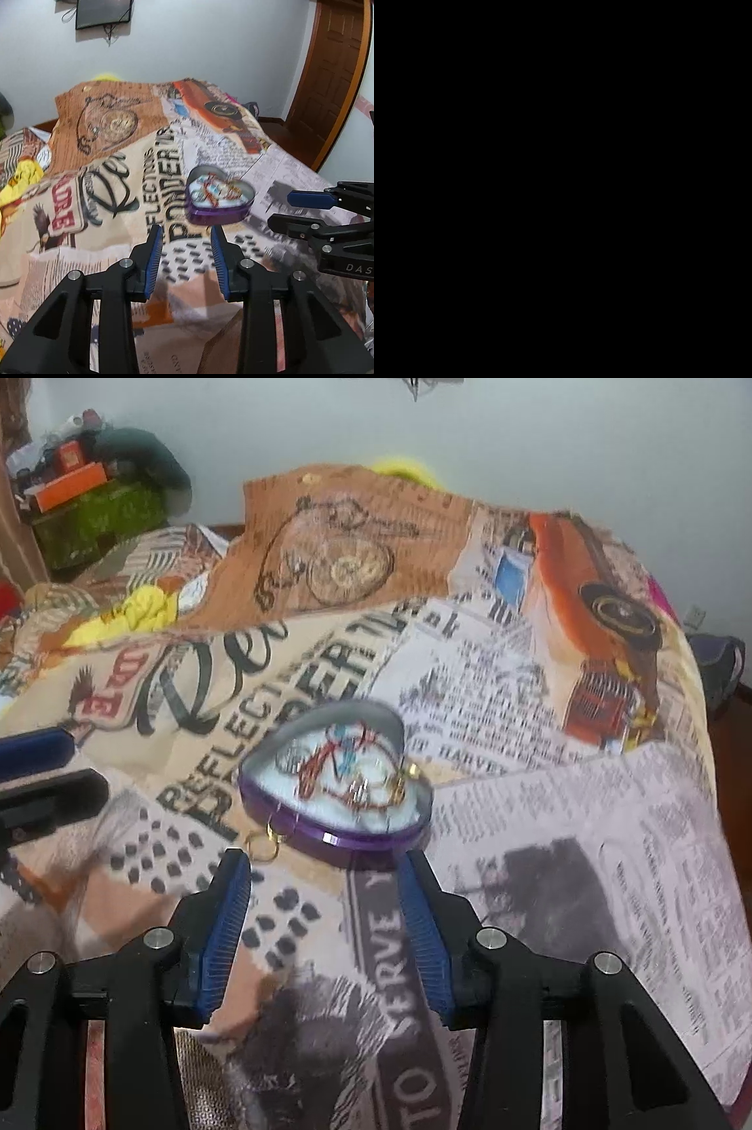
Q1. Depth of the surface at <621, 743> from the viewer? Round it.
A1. roughly 27 centimeters

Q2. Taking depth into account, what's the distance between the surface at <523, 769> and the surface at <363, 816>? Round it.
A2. roughly 12 centimeters

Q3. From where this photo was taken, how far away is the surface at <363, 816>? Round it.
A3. roughly 20 centimeters

